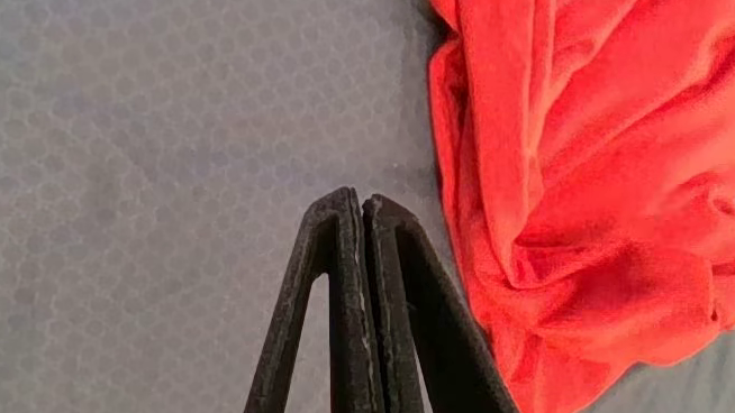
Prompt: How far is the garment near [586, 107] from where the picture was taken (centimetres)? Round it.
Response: 32cm

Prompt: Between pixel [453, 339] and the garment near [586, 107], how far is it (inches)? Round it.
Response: 10in

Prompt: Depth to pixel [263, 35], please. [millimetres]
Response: 259mm

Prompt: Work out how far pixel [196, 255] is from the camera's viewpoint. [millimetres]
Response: 259mm

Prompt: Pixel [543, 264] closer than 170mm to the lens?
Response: no

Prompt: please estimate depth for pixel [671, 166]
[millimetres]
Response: 354mm

